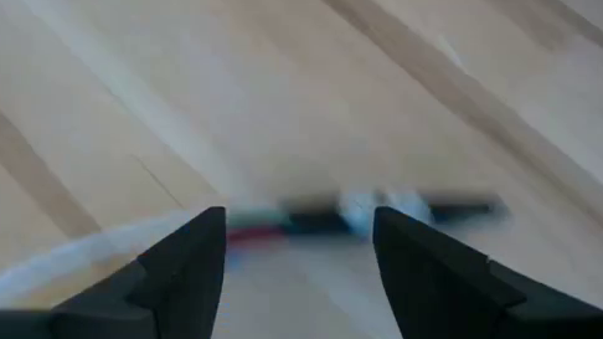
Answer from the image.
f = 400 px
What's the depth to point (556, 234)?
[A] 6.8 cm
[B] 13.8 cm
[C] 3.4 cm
B
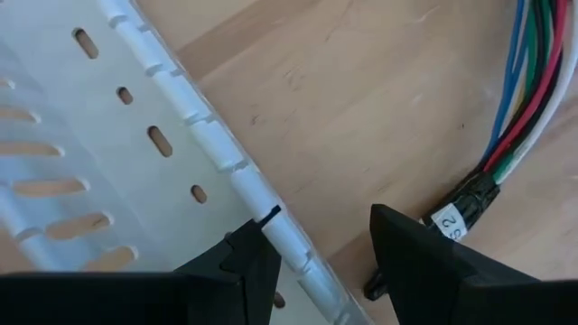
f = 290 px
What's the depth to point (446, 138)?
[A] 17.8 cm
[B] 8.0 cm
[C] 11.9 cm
C
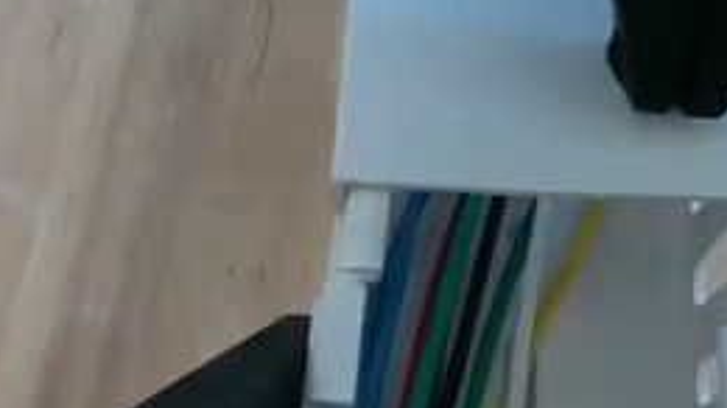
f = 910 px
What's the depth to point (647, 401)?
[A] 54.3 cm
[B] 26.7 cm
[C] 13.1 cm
C
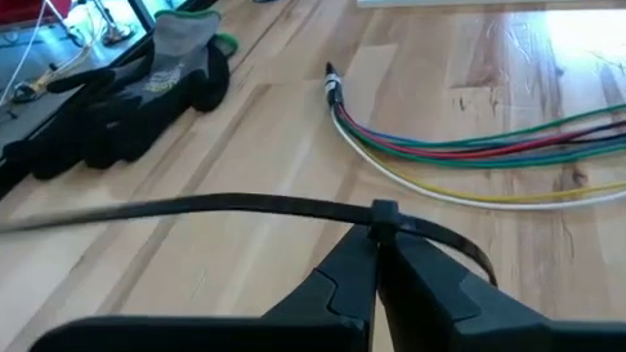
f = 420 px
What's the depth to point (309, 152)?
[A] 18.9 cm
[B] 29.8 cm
B
